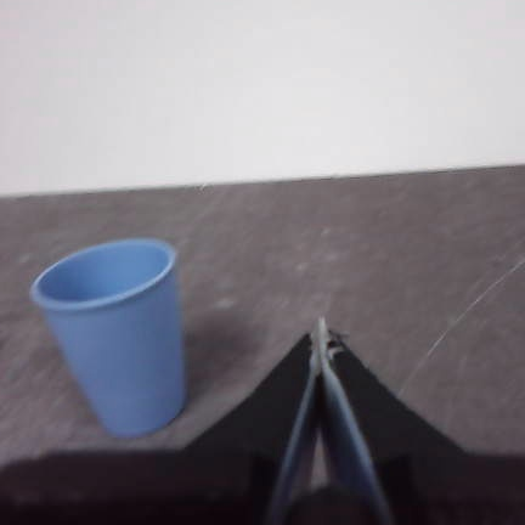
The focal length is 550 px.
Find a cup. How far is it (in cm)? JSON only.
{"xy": [109, 351], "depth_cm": 31.7}
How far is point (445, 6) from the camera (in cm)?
66.3
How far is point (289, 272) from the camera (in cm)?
52.8
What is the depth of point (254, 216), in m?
0.668
